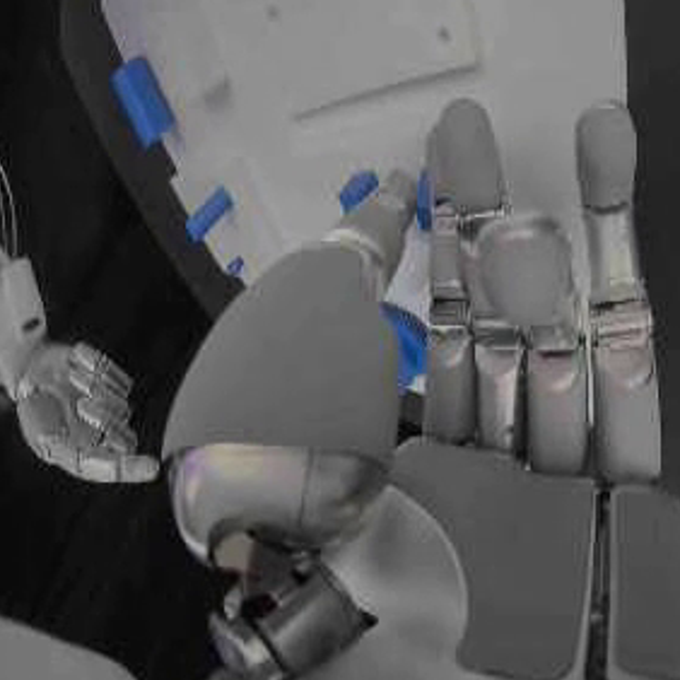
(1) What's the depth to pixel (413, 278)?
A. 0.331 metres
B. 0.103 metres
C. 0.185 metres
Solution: C
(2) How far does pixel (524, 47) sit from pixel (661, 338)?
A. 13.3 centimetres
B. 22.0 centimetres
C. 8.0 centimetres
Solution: A
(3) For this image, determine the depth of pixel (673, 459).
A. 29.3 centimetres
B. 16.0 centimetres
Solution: B
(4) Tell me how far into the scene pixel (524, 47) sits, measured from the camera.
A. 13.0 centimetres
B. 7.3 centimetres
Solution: B
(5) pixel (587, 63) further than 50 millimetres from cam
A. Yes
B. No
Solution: A
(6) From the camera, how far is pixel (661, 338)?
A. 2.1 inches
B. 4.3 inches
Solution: B
